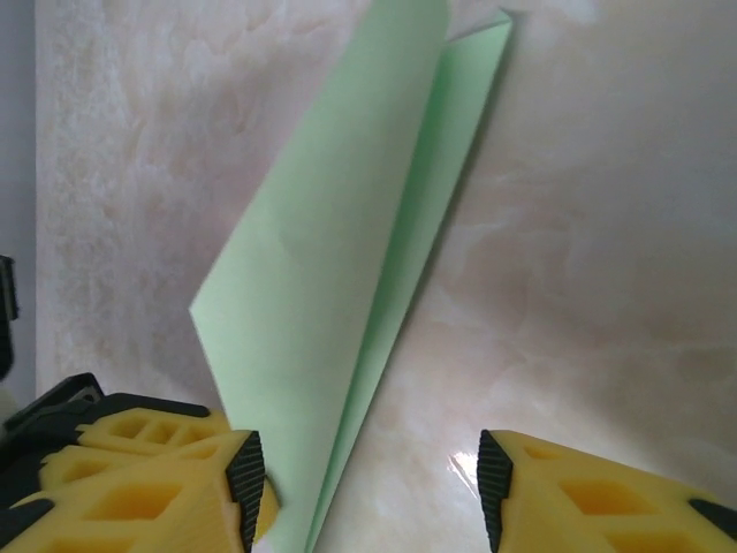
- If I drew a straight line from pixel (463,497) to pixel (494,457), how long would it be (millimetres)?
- 55 millimetres
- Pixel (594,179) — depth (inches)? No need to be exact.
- 4 inches
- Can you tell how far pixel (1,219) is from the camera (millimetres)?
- 554 millimetres
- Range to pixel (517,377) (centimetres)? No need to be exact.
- 12 centimetres
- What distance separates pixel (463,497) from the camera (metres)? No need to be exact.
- 0.13 metres
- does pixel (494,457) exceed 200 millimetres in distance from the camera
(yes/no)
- no
